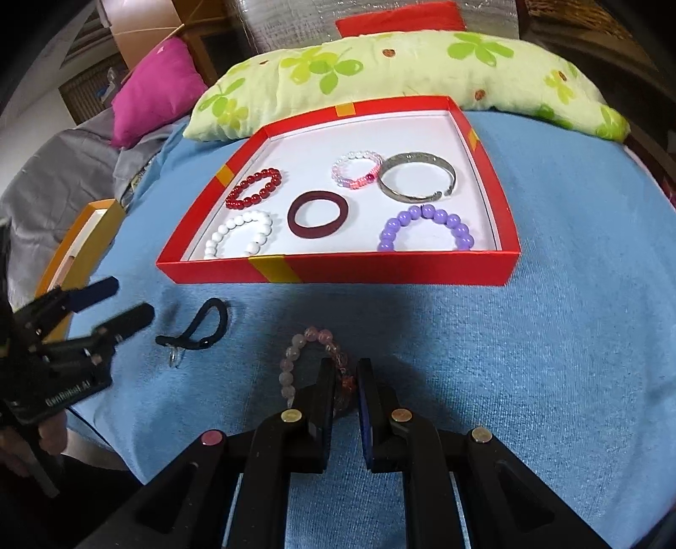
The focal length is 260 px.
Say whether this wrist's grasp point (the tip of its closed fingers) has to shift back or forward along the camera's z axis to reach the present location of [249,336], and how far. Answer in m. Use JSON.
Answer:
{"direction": "forward", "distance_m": 0.027}

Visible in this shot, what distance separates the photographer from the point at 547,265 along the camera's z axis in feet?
0.42

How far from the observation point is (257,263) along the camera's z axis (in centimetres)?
15.1

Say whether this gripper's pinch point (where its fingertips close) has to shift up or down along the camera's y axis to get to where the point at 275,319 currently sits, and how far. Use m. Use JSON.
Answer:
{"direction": "up", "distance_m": 0.023}

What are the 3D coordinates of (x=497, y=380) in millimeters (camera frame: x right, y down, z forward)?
(76, 40, 106)

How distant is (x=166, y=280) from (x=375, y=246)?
20.6 cm

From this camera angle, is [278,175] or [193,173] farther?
[193,173]

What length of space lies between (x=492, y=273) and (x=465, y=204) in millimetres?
69

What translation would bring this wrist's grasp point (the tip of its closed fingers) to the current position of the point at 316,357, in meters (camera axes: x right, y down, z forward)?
(-0.015, -0.004, 0.009)

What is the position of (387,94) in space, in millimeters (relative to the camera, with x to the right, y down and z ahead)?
(63, -287, 279)

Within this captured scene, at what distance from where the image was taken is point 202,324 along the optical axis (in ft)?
0.57

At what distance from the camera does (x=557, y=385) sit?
9.3cm

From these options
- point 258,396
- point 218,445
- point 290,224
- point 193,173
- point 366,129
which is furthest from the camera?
point 193,173

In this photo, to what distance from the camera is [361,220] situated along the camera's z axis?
0.18 m

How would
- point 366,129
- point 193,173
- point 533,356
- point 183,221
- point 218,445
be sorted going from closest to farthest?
1. point 218,445
2. point 533,356
3. point 183,221
4. point 366,129
5. point 193,173

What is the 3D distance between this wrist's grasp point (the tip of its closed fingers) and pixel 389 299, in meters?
0.05

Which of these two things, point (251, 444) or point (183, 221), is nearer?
point (251, 444)

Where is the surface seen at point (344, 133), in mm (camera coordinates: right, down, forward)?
(3, -198, 268)

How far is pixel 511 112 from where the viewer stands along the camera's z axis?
0.814 feet

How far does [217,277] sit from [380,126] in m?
0.25

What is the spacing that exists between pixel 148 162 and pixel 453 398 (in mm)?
813

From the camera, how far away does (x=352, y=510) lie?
0.306 feet

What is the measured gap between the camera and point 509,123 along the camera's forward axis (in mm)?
231

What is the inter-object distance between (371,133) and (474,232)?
0.611ft

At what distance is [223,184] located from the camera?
0.842ft

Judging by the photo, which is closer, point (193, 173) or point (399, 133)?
point (399, 133)

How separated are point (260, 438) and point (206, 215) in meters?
0.25
